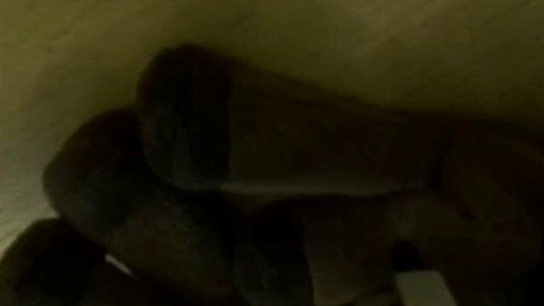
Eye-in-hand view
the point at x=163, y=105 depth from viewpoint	143 millimeters
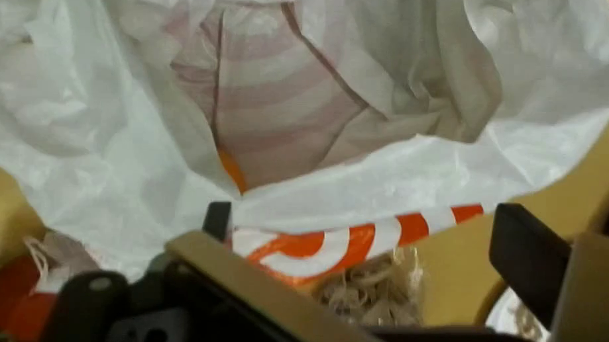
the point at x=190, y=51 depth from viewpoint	365 millimeters
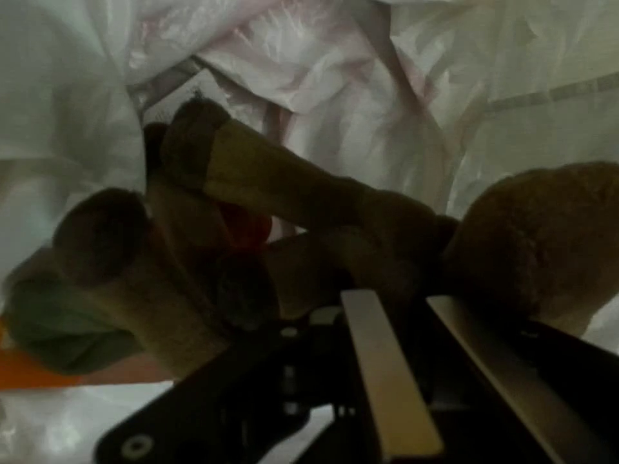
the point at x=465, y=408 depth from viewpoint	102 millimeters
